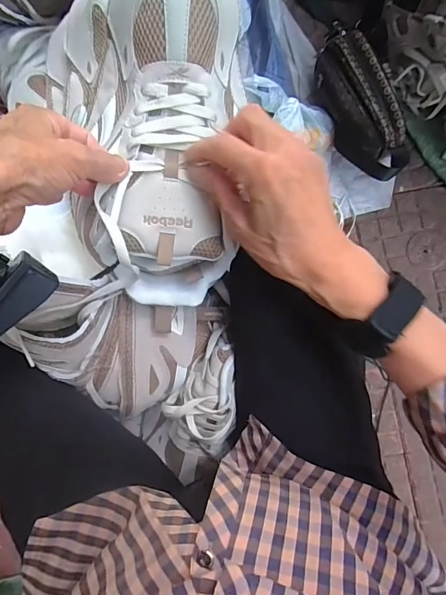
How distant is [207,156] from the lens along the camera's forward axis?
256mm

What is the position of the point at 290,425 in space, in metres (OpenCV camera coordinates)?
(0.059, 0.112, 0.336)

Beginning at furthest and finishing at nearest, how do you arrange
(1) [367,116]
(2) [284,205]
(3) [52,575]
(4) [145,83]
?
(1) [367,116]
(3) [52,575]
(4) [145,83]
(2) [284,205]

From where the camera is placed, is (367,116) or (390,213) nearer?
(367,116)

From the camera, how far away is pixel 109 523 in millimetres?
356

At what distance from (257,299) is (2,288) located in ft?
0.689

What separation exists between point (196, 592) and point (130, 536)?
96mm

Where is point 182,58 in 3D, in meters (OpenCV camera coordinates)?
(-0.029, -0.169, 0.273)

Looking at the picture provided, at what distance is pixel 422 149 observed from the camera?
2.440 feet

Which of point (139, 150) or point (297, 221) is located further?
point (139, 150)

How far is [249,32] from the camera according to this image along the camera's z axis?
0.777m

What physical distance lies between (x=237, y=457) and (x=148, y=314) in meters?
0.169

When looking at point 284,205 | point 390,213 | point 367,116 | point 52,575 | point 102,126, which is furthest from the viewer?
point 390,213

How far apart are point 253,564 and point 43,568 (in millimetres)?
207

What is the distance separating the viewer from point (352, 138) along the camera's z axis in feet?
2.279

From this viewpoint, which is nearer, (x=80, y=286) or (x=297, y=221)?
(x=297, y=221)

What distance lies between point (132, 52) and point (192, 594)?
37.6cm

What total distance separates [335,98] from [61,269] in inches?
22.14

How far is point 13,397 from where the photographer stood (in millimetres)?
380

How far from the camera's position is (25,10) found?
41.4 cm

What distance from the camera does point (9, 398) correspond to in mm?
379

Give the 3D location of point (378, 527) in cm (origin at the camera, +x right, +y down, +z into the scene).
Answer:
(12.8, 19.0, 31.8)

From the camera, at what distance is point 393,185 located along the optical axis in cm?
75.2
